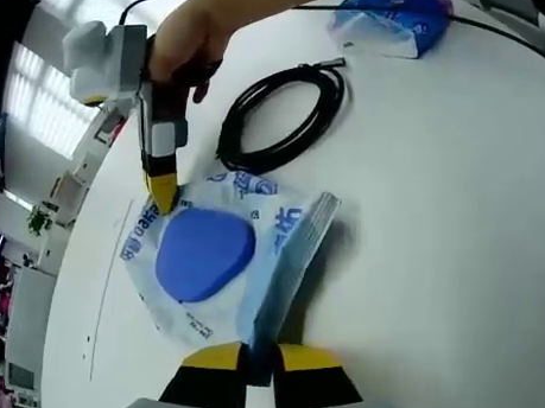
- point (272,21) vs point (311,182) farther: point (272,21)
- distance point (229,63) to point (348,67) (centimetres): 29.5
- depth at point (57,199) (centimetres): 209.7
- 3D distance between point (311,182) and point (433,83) (centimetres): 12.6
